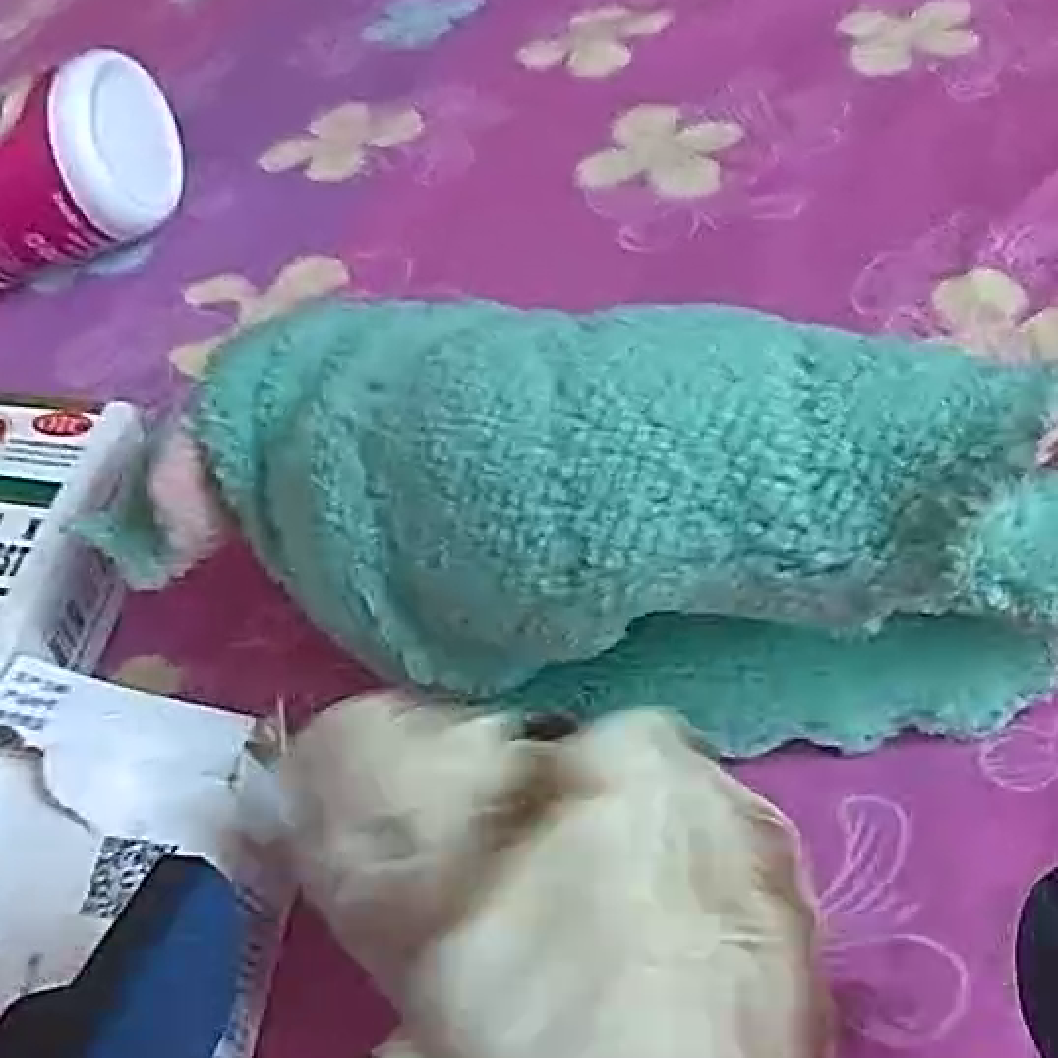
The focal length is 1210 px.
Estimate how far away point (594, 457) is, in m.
0.126
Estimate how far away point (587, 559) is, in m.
0.128
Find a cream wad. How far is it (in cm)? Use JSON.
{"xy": [596, 984], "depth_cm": 10.5}
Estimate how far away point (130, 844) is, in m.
0.148
